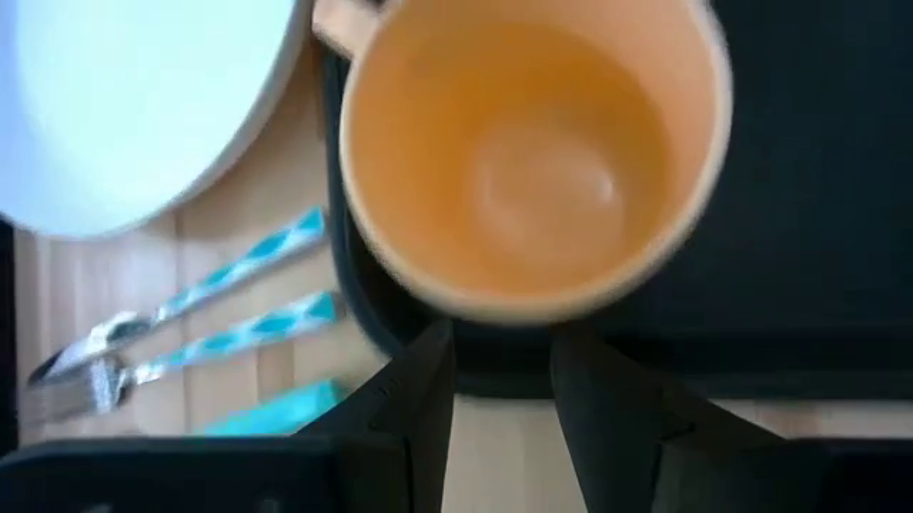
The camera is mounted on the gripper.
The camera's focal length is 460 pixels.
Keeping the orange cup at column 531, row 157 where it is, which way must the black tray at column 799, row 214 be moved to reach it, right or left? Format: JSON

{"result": "left"}

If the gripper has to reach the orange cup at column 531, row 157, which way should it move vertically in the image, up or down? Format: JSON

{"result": "up"}

